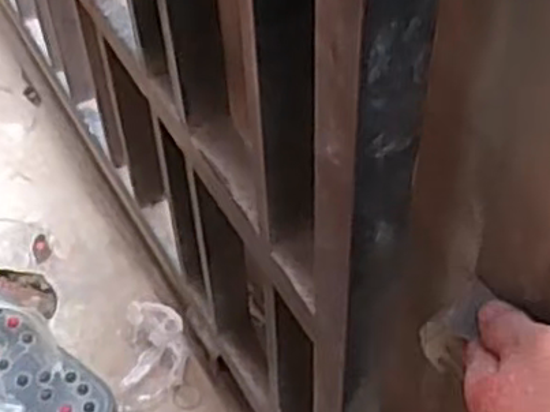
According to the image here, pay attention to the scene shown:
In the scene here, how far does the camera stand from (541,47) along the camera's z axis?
0.333 meters

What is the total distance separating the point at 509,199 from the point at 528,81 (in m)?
0.071

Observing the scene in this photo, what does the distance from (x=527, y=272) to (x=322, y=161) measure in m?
0.113

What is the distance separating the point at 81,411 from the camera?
0.914 metres

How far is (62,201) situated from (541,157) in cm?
86.0

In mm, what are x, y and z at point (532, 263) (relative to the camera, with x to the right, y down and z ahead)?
(121, 27, 412)

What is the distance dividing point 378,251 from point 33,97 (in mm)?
933

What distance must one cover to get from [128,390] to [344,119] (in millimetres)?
662

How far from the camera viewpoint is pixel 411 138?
379mm

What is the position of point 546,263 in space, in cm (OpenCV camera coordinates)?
(12.3, 2.6, 39.9)

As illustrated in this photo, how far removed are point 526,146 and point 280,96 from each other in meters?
0.119

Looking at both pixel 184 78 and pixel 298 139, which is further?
pixel 184 78

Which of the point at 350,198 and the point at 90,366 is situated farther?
the point at 90,366

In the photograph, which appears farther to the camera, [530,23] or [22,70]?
[22,70]

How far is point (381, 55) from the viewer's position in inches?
12.70

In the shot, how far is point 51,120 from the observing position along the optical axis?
1.222 m

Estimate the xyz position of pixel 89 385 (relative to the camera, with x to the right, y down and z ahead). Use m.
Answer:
(-0.196, 0.188, 0.930)

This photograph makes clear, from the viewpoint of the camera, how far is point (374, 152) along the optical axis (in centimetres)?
36.8

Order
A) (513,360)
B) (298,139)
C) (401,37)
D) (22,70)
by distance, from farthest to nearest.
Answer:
(22,70) > (298,139) > (513,360) > (401,37)

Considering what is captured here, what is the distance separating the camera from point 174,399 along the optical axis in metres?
0.946

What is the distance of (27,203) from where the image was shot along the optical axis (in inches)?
44.76

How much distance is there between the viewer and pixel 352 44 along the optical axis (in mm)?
320

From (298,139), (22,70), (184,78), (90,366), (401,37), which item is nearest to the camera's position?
(401,37)
